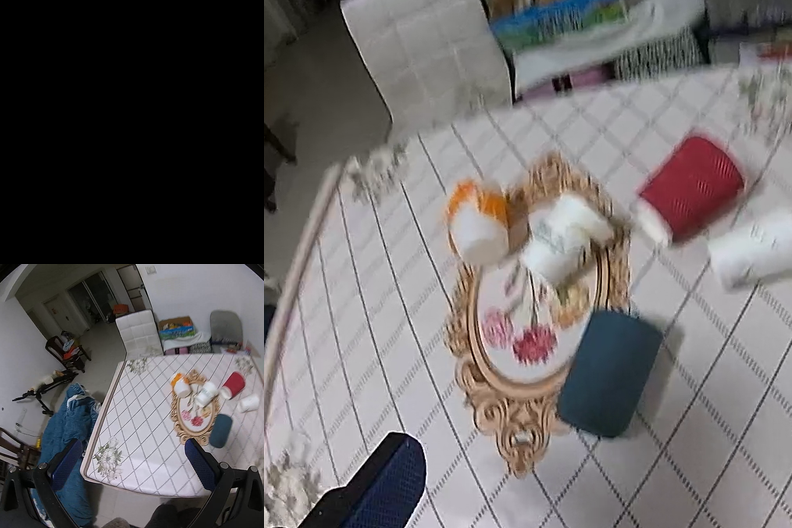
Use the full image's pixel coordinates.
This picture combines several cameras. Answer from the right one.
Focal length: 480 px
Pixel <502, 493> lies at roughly 433 mm from the camera.
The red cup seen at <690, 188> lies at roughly 471 mm from the camera.
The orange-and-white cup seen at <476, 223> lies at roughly 552 mm from the camera.
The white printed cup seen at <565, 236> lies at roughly 500 mm from the camera.
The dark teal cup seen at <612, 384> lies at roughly 401 mm from the camera.
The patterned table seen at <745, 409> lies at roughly 389 mm from the camera.
